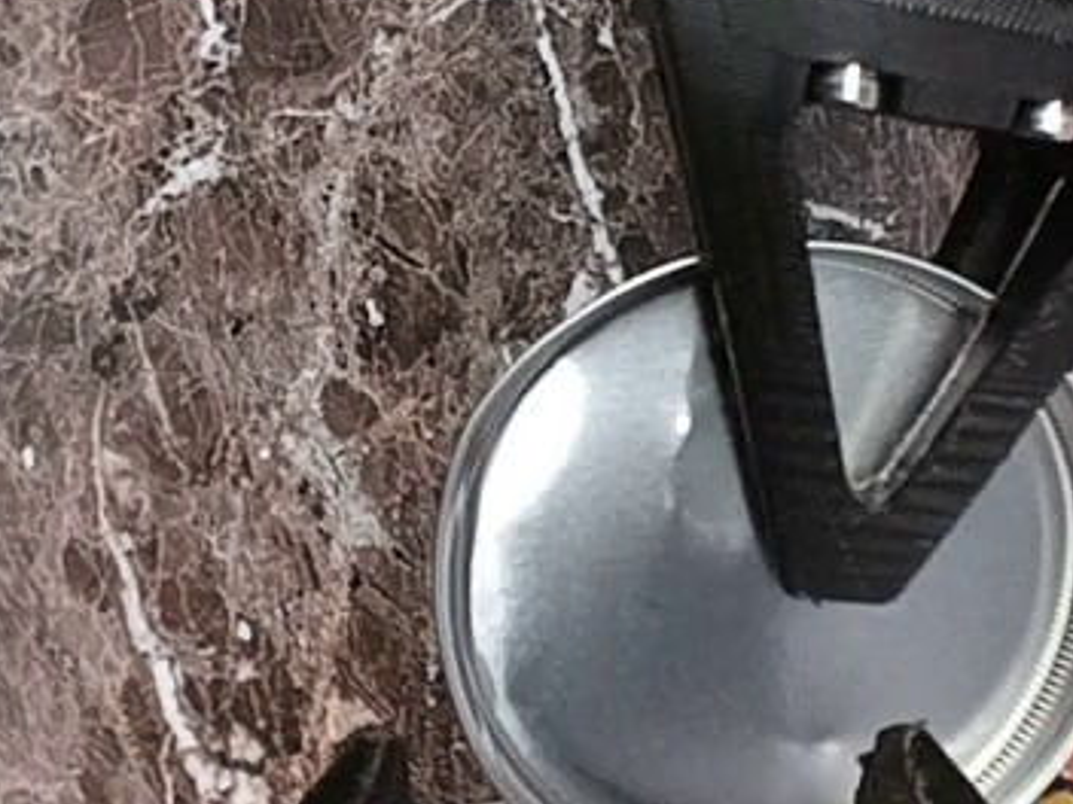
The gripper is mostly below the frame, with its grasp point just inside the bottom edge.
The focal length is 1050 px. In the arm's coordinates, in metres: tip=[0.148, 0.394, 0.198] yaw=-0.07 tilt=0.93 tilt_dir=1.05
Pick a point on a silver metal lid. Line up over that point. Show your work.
Silver metal lid: pixel (608, 647)
Where the gripper would land: (517, 745)
Offset right in the picture ~ 0.009 m
Offset up in the picture ~ 0.013 m
Picture right, in the arm's axes = (cos(yaw), sin(yaw)) = (cos(-0.07), sin(-0.07)) = (0.998, -0.070)
Picture up, in the arm's axes = (-sin(yaw), cos(yaw)) = (0.070, 0.998)
Move = offset right * picture right + offset up * picture up = 0.009 * (0.998, -0.070) + 0.013 * (0.070, 0.998) = (0.010, 0.012) m
Target = tip + move = (0.148, 0.394) + (0.010, 0.012) = (0.158, 0.406) m
Distance to move = sqrt(0.010**2 + 0.012**2) = 0.016 m
Lined up already (within 0.02 m)? 0.016 < 0.02, so yes
